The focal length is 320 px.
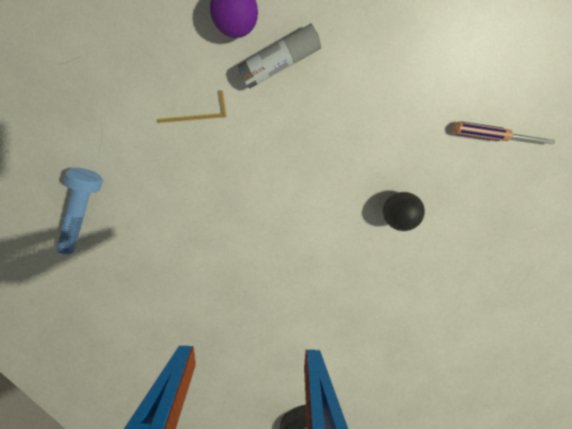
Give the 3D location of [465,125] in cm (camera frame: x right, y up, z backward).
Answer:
(16.7, 8.3, -29.6)

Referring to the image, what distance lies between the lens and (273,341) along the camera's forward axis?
1.323 ft

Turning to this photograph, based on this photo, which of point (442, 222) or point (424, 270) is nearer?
point (442, 222)

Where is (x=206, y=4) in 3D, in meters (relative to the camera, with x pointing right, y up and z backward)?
(-0.066, 0.174, -0.263)

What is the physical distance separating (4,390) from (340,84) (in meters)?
1.653

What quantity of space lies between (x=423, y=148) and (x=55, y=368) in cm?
51.5

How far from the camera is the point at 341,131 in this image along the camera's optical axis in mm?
306

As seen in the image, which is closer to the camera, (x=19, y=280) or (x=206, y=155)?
(x=206, y=155)

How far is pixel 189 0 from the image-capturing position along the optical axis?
0.262 metres

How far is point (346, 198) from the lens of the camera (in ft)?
1.091

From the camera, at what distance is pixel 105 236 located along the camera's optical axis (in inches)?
13.39

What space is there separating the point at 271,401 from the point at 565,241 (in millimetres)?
418

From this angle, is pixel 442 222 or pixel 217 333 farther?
pixel 217 333

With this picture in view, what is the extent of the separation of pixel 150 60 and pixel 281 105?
0.395ft

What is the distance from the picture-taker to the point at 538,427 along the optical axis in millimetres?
484

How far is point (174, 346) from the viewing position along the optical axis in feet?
1.315

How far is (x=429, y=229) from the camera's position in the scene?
1.146ft
